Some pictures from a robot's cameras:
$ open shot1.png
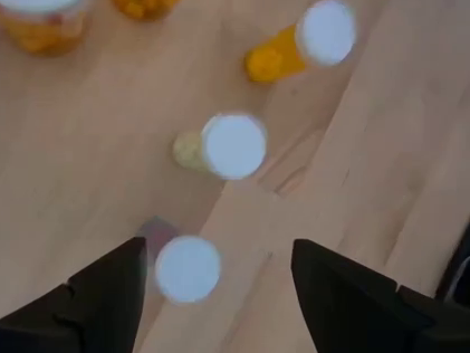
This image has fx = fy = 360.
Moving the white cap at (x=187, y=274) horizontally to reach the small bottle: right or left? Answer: Right.
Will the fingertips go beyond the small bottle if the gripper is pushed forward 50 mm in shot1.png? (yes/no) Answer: No.
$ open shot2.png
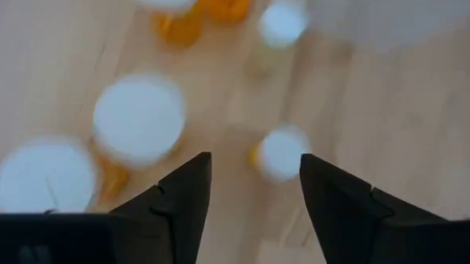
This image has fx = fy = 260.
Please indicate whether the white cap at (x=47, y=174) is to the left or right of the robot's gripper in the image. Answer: Left.
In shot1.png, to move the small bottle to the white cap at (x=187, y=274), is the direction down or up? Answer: Down.
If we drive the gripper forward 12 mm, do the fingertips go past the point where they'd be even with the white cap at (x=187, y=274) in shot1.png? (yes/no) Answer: No.
